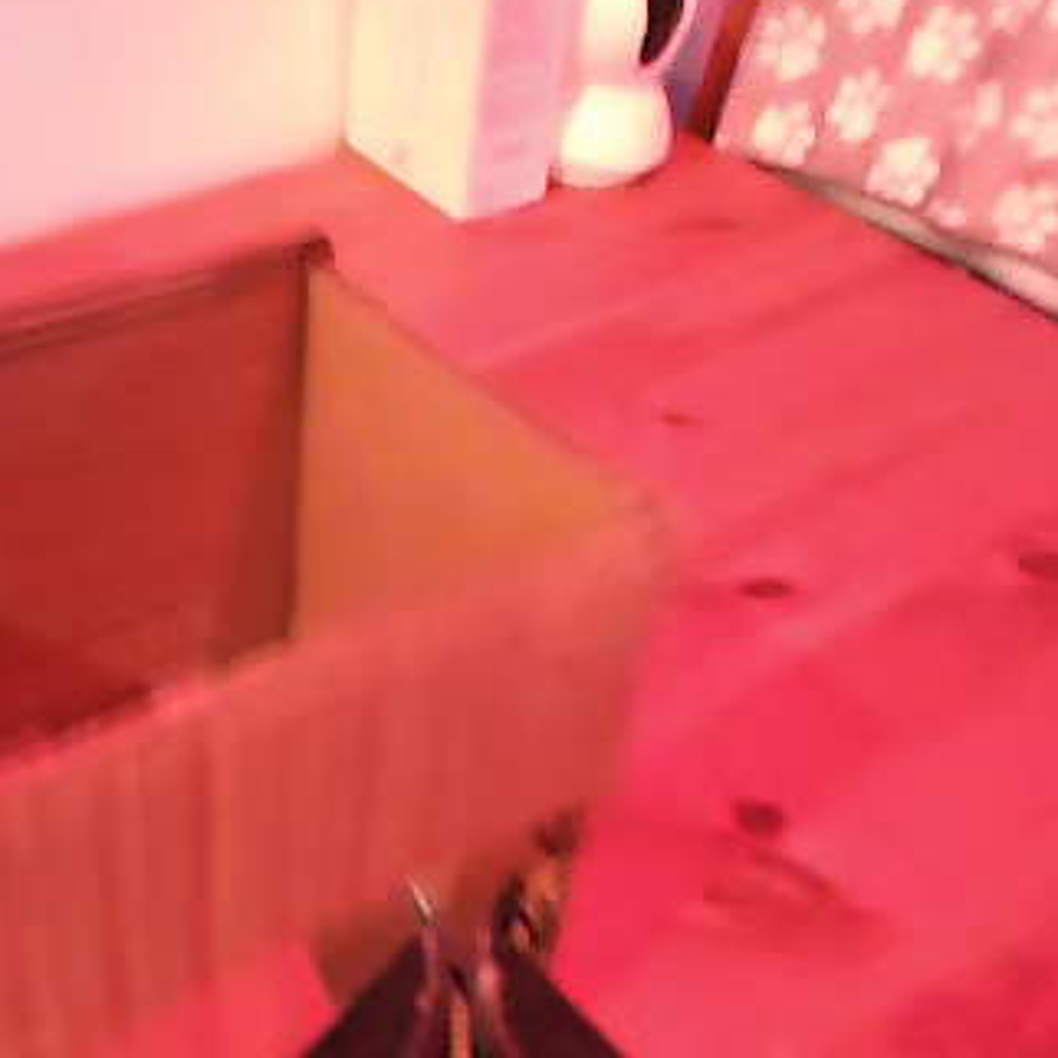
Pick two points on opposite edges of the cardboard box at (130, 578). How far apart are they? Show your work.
Real size: about 12.2 cm
Edges: (36, 310), (262, 951)
Apparent size = sqrt((262 - 36)^2 + (951 - 310)^2) = 680 px
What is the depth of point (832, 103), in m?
0.731
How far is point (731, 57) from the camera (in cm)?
76.1
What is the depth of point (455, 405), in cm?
27.4
